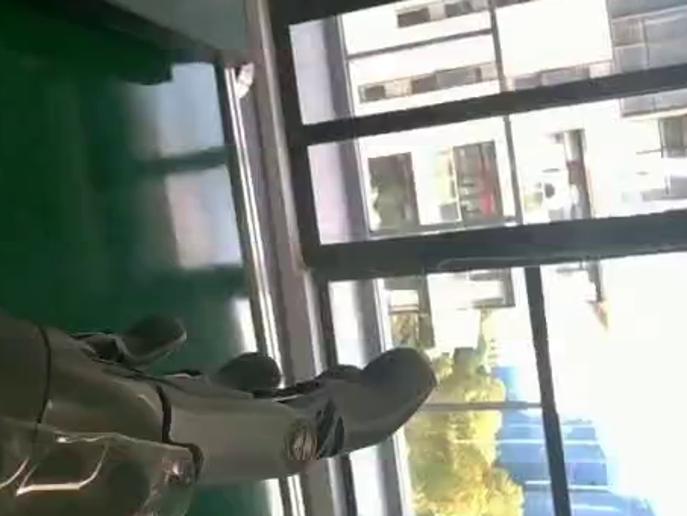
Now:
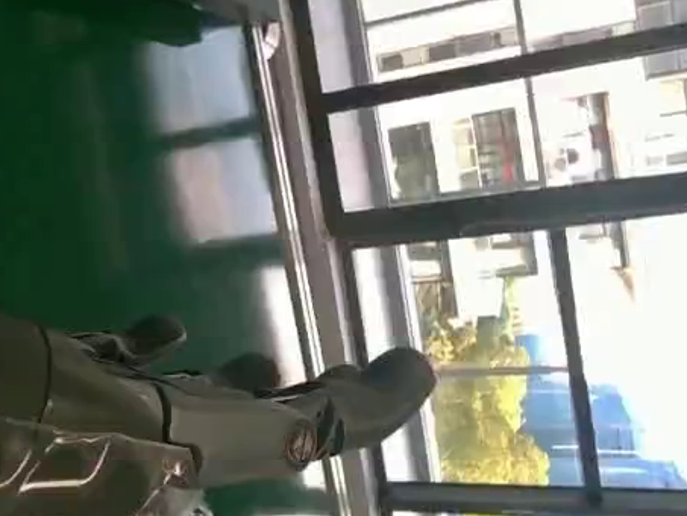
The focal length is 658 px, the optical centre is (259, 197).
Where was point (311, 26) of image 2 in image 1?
[293, 58]
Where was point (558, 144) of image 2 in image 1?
[536, 179]
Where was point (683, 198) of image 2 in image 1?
[655, 239]
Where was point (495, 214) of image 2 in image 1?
[470, 250]
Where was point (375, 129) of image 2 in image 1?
[355, 159]
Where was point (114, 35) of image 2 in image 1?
[78, 77]
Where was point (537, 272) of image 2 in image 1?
[514, 304]
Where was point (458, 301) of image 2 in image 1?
[435, 331]
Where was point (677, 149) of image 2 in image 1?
[651, 187]
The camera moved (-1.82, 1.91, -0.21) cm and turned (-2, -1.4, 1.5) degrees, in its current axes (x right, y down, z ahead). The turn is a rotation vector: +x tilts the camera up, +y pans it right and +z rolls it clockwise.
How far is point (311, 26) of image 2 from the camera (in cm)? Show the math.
Match in image 1: (293, 58)
Lens distortion: small
With the camera's turn undone = (293, 58) rotated by (2, 1.4, -1.5) degrees = (305, 33)
Parallax in y = 33 - 26 = 7 px, too small to triangulate
Depth by eye ~ 284.4 cm
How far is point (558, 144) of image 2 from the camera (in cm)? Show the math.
Match in image 1: (536, 179)
Lens distortion: small
With the camera's turn undone = (536, 179) rotated by (2, 1.4, -1.5) degrees = (555, 148)
Parallax in y = 148 - 144 = 4 px, too small to triangulate
Depth by eye ~ 264.9 cm
